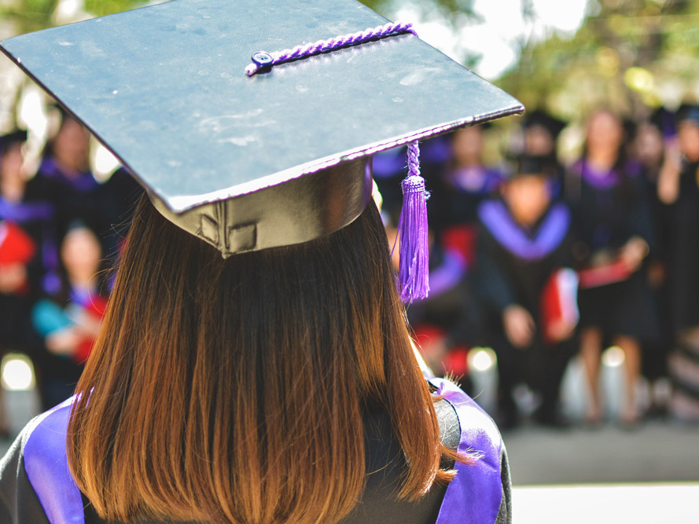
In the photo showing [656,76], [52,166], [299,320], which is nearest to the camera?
[299,320]

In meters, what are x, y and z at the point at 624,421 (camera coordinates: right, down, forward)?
(1.58, 0.92, 4.21)

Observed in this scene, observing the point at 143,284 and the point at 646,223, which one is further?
the point at 646,223

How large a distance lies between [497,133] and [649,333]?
1954 millimetres

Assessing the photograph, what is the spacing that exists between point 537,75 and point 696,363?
4.42 meters

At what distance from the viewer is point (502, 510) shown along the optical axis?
1.05m

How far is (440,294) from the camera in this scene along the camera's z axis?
4114 mm

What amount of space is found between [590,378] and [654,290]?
0.63 m

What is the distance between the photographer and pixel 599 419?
4229mm

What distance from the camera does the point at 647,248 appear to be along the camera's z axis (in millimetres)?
4143

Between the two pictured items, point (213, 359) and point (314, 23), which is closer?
point (213, 359)

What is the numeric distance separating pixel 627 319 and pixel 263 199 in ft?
12.1

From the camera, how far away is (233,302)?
890 millimetres

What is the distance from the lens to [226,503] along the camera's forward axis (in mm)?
893

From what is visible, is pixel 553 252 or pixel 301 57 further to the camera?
pixel 553 252

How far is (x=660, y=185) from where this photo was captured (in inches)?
167

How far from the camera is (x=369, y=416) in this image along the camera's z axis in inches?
38.0

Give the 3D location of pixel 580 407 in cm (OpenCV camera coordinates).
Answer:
(146, 92, 463)

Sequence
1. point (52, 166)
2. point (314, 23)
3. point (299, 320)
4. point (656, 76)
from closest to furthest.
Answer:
point (299, 320) < point (314, 23) < point (52, 166) < point (656, 76)

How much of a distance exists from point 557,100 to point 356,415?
793 cm

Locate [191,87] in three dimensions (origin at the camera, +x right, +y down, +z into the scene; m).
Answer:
(-0.20, -0.22, 0.92)

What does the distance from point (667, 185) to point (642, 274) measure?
55cm

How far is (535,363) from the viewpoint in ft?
13.8
